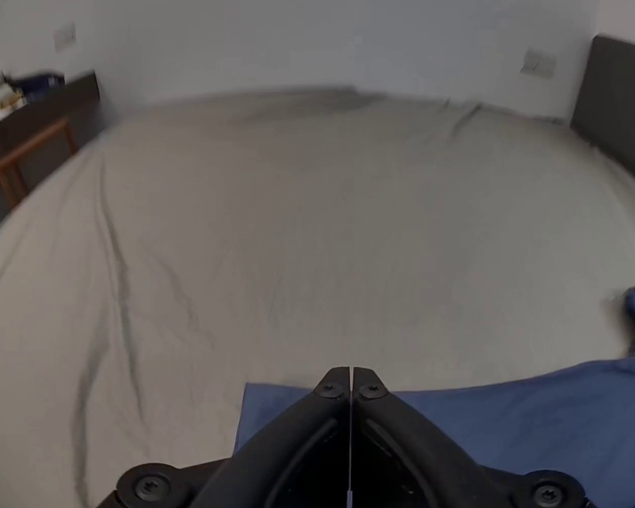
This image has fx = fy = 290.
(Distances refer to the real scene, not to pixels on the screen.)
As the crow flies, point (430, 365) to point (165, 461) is 266 millimetres.
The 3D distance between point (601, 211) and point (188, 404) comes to 804 millimetres.
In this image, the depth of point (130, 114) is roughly 1116 millimetres.
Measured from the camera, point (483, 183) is 495 millimetres away.
